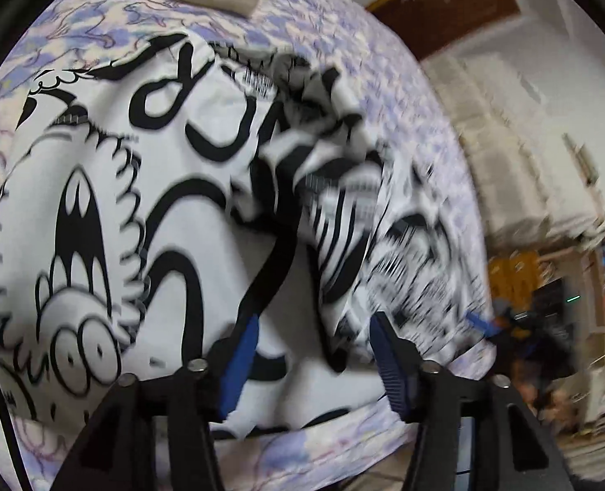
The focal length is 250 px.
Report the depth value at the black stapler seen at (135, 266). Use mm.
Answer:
Not in view.
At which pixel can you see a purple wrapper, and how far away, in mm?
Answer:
Not in frame.
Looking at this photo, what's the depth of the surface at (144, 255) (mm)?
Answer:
117 millimeters.
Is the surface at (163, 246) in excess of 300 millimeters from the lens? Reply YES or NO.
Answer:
NO.
